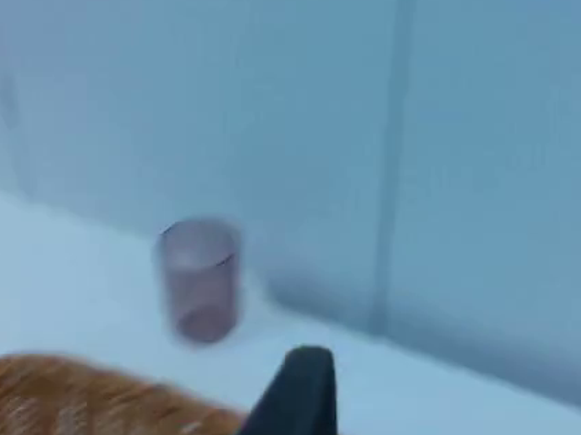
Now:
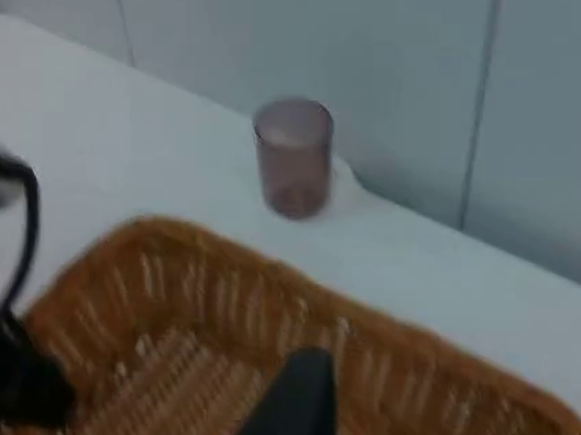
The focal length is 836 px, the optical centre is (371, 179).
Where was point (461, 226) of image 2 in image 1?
[380, 333]
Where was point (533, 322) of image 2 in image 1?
[462, 429]
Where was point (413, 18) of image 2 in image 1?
[310, 127]
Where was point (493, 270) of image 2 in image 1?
[416, 377]
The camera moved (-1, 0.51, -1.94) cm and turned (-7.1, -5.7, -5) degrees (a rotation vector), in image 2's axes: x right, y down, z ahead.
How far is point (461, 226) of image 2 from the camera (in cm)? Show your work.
Same point in image 1: (380, 333)
Lens distortion: small
Corrected for the turn = (380, 333) rotated by (7.1, 5.7, 5) degrees = (454, 232)
Parallax in x = 454 − 461 = -7 px, too small to triangulate
Depth by eye ≈ 85.0 cm
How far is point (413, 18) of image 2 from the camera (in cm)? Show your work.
Same point in image 1: (310, 127)
Lens distortion: small
Corrected for the turn = (310, 127) rotated by (7.1, 5.7, 5) degrees = (402, 20)
Parallax in x = 402 − 413 = -11 px
Pixels from centre = 402 − 371 = 31 px
Depth = (focal length × move right − pixels from centre × move ahead) / parallax = (836 × (-1) − 31 × (-1.94)) / (-11) = (-836 − (-60.14)) / (-11) = -775.86 / (-11) = 70.5 cm
